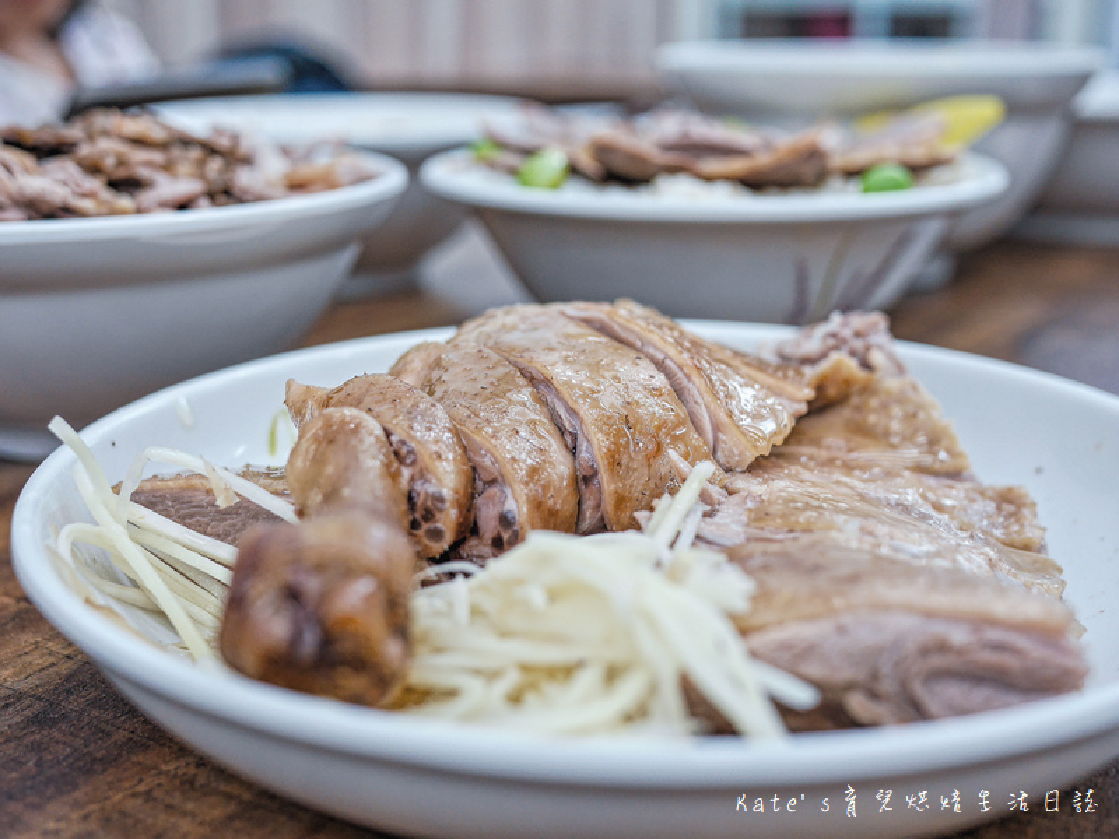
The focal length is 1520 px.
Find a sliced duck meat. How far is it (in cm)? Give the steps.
Position in the image: (888, 490)
Edges: (757, 462), (1042, 529)
Size in the image = sqrt((1042 - 757)^2 + (529 - 462)^2) = 293 px
Actual size ≈ 6.0 cm
Distance = focal length * actual size / size in the image = 1520 * 6.0 / 293 = 31.1 cm
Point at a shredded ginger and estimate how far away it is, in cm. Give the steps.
Position in the image: (493, 614)
Edges: (56, 541), (811, 687)
Size in the image = sqrt((811 - 56)^2 + (687 - 541)^2) = 769 px
Actual size ≈ 13.0 cm
Distance = focal length * actual size / size in the image = 1520 * 13.0 / 769 = 25.7 cm
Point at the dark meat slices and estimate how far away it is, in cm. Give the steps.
Position in the image: (596, 407)
Edges: (512, 306), (663, 491)
Size in the image = sqrt((663 - 512)^2 + (491 - 306)^2) = 239 px
Actual size ≈ 4.6 cm
Distance = focal length * actual size / size in the image = 1520 * 4.6 / 239 = 29.3 cm
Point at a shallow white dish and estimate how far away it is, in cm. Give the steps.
Position in the image: (714, 239)
Edges: (420, 176), (995, 197)
Size in the image = sqrt((995 - 420)^2 + (197 - 176)^2) = 575 px
Actual size ≈ 16.3 cm
Distance = focal length * actual size / size in the image = 1520 * 16.3 / 575 = 43.1 cm
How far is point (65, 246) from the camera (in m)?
0.334
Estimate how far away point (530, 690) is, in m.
0.257
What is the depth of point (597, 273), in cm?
43.4
